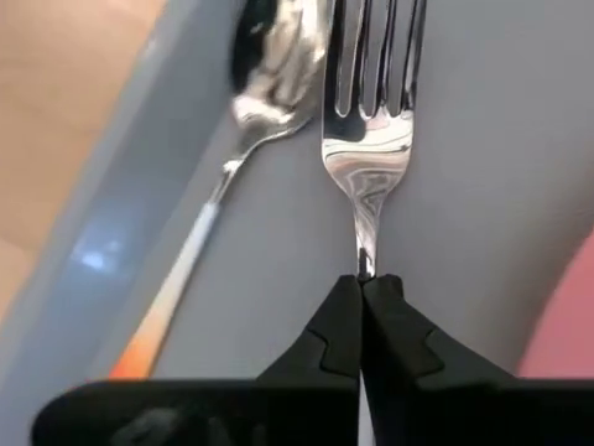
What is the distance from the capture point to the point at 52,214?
15.3 cm

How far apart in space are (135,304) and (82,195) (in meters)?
0.045

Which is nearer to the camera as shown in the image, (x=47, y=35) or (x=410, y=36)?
(x=410, y=36)

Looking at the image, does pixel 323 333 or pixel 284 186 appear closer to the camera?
pixel 323 333

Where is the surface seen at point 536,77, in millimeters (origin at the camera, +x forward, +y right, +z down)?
(105, 66, -40)

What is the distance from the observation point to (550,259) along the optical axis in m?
0.102

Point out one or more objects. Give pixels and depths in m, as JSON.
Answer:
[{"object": "fork", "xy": [373, 113], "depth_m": 0.114}, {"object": "spoon", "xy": [255, 87], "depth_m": 0.123}]

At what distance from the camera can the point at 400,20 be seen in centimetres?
11.3

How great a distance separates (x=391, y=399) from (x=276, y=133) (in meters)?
0.083

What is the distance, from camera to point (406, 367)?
6.0 cm

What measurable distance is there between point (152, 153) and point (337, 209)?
0.059 m

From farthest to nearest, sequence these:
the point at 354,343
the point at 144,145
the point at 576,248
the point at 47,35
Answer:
the point at 47,35 → the point at 144,145 → the point at 576,248 → the point at 354,343

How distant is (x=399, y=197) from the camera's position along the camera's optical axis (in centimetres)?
11.3

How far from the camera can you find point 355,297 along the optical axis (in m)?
0.086

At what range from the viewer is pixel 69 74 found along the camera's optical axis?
6.02 inches

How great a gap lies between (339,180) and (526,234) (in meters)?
0.054

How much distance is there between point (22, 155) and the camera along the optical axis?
0.157m

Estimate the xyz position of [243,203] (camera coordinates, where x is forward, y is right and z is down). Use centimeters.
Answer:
(12.7, -1.7, -0.6)
